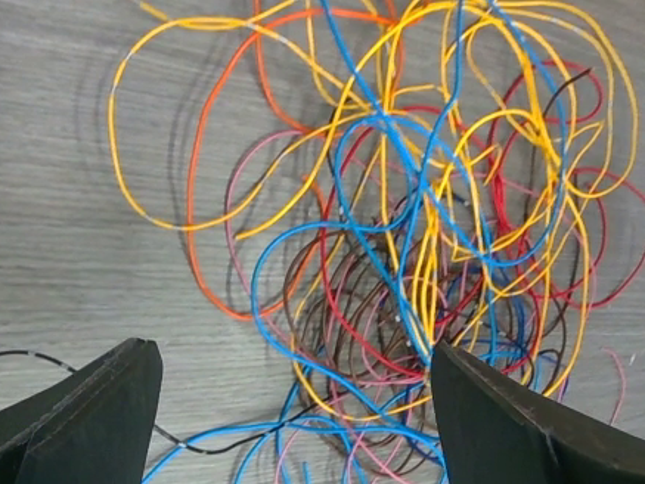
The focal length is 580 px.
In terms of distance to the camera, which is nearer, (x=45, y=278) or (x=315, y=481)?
(x=45, y=278)

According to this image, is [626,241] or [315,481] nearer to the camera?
[315,481]

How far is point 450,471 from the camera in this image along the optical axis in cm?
12.7

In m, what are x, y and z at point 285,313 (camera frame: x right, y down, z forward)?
(-0.015, 0.030, 0.240)

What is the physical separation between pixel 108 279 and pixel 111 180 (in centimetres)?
3.7

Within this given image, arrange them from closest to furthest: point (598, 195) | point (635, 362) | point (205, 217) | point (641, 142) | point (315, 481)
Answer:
1. point (205, 217)
2. point (315, 481)
3. point (598, 195)
4. point (641, 142)
5. point (635, 362)

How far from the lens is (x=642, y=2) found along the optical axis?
1.191 feet

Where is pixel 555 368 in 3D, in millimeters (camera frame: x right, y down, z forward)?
(144, 78, 357)

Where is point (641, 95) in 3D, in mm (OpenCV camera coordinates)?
(200, -92, 374)

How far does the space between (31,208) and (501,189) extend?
23.1 cm

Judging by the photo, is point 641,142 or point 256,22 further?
point 641,142

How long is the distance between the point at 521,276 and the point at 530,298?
41 mm

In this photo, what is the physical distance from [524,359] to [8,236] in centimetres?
25.6

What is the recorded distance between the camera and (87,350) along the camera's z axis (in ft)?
0.707

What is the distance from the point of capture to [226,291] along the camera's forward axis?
24.3 cm

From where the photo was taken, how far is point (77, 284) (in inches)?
8.33

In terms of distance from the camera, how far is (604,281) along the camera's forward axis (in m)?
0.377

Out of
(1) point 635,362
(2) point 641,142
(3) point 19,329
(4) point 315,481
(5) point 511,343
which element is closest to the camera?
(3) point 19,329

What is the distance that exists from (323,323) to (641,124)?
10.17 inches

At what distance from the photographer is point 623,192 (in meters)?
0.377

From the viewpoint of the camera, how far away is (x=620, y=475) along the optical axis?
63 millimetres

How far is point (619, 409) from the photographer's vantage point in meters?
0.405

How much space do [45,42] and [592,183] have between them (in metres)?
0.305
